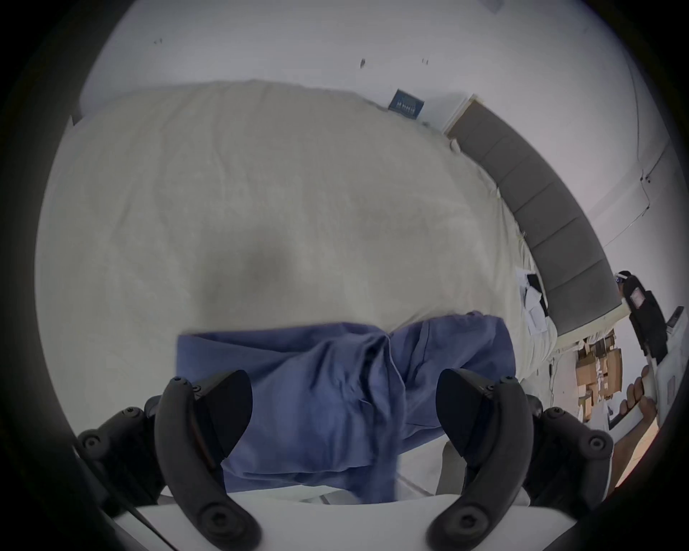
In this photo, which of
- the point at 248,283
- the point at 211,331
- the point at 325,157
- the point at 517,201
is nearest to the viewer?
the point at 211,331

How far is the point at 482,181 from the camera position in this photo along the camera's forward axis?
65.4 centimetres

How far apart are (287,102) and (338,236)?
0.510 meters

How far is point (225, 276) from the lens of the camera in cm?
20.3

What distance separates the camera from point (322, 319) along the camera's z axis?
0.753 ft

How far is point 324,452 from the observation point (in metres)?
0.151

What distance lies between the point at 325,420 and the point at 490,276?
0.452 meters

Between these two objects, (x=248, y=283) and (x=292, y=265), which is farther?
(x=292, y=265)

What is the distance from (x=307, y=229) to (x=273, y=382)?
195mm

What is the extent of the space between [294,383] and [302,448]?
0.069 m

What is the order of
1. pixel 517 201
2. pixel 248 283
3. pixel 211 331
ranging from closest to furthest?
pixel 211 331, pixel 248 283, pixel 517 201

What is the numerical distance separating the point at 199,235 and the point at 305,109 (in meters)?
0.493

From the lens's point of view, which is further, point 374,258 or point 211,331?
point 374,258

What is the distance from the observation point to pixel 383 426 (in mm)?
175

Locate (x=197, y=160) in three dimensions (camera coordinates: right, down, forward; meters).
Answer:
(-0.247, -0.194, 0.244)

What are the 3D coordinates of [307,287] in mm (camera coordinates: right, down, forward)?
(-45, 14, 237)

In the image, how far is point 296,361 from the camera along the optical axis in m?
0.178

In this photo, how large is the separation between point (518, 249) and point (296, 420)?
0.781 meters

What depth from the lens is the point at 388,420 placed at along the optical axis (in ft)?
0.582

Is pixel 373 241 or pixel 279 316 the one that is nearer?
pixel 279 316

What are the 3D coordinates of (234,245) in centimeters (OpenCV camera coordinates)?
(-13.4, -3.8, 22.1)

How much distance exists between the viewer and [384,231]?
323 millimetres

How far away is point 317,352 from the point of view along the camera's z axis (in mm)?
191
